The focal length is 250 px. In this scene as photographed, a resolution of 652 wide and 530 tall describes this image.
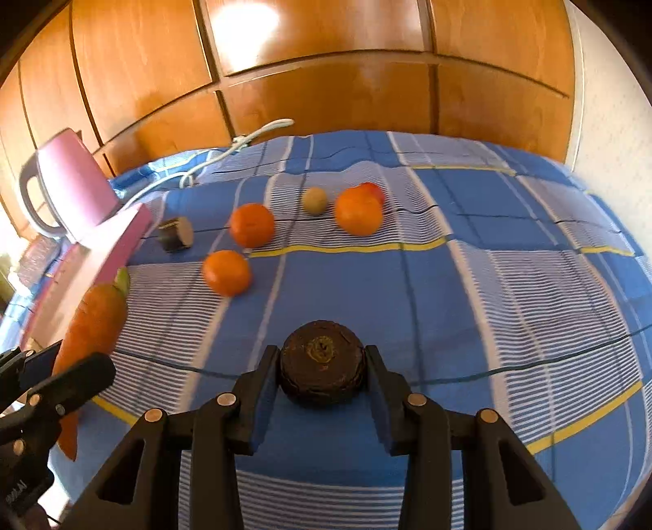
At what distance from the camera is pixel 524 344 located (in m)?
0.11

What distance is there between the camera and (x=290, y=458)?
0.314 ft

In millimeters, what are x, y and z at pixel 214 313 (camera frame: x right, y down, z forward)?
(-76, 21, 167)

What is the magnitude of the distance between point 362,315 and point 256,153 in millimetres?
346

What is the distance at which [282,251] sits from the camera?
0.20 m

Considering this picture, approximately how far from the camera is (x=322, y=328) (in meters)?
0.12

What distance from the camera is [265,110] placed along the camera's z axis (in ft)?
1.23

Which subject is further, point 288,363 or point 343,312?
point 343,312

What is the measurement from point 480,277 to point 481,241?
51mm

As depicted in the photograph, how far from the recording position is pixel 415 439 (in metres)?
0.06

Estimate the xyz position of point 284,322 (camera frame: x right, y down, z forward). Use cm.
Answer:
(-2.2, 2.4, 15.4)

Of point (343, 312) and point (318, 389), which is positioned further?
point (343, 312)

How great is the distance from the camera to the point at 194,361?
0.14 metres

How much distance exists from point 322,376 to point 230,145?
1.616ft

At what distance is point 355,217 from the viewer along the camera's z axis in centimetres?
18.5

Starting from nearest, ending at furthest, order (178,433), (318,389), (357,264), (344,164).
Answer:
(178,433) → (318,389) → (357,264) → (344,164)

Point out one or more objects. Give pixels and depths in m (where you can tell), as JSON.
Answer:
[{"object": "small yellow-green fruit", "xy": [314, 199], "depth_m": 0.224}, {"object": "pink kettle", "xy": [69, 187]}, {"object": "white cable", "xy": [234, 147]}, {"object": "dark brown round fruit", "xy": [322, 365], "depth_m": 0.103}, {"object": "red fruit", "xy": [373, 189], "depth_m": 0.201}]

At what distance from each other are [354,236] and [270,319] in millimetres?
97
